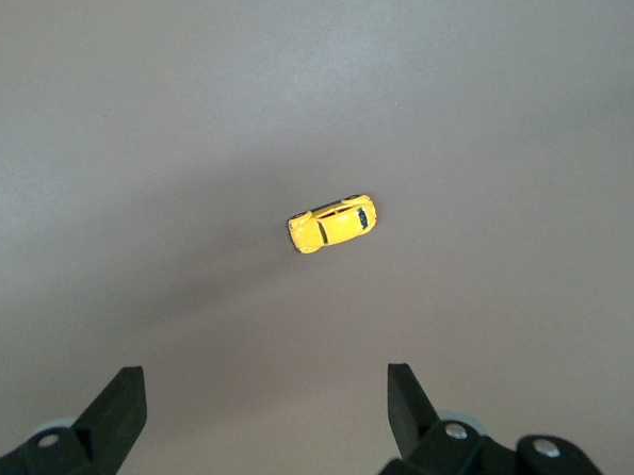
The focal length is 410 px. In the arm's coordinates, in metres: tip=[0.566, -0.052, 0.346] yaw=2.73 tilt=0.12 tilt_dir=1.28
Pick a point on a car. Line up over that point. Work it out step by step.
Car: pixel (330, 225)
Where the gripper would land: (279, 203)
Gap right in the image ~ 0.061 m
Gap up in the image ~ -0.022 m
Image right, in the arm's axes = (cos(yaw), sin(yaw)) = (cos(2.73), sin(2.73)) = (-0.916, 0.400)
Image up, in the arm's axes = (-sin(yaw), cos(yaw)) = (-0.400, -0.916)
Move = gap right * image right + gap up * image up = 0.061 * (-0.916, 0.400) + (-0.022) * (-0.400, -0.916) = (-0.047, 0.045) m
Target = tip + move = (0.566, -0.052) + (-0.047, 0.045) = (0.519, -0.007) m
Distance to move = sqrt((-0.047)**2 + 0.045**2) = 0.065 m
Lined up before moving (within 0.02 m)? 0.065 >= 0.02, so no
